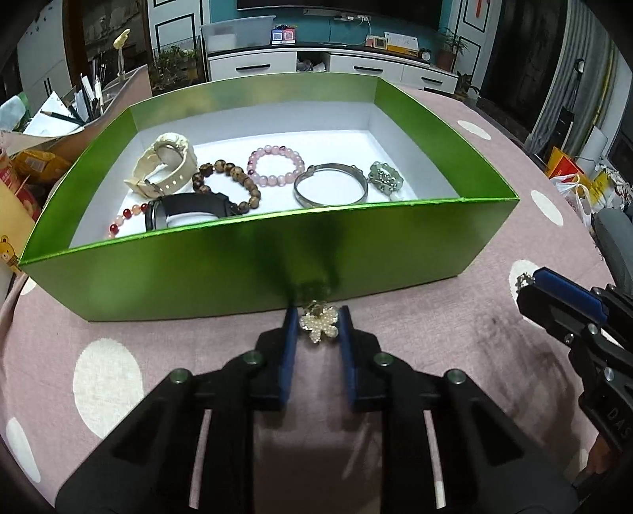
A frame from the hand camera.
Pixel [320, 235] or pixel [128, 149]: which one is nearer the camera? Reply in plain English.

Pixel [320, 235].

What's the camera depth reading for pixel [429, 142]? Reply in plain English.

Looks like 160 mm.

How far into the scene is pixel [404, 194], counting from the camera? Reply in plain English.

I'd estimate 194 mm.

Which of these two is further from the camera: pixel [360, 310], pixel [307, 230]? Reply in plain English.

Pixel [360, 310], it's more distant.

Let me know whether pixel [351, 337] is farther from the camera than 200 mm.

No.

Compute the norm of the vector from pixel [128, 149] to pixel [307, 230]. Reply in plain English.

Around 238 mm.

